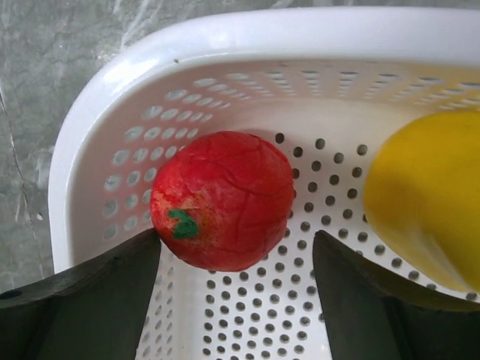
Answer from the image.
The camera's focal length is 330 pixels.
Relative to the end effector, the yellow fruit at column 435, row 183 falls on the right.
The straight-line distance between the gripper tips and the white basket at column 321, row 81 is three inches.
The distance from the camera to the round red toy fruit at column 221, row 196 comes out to five inches.
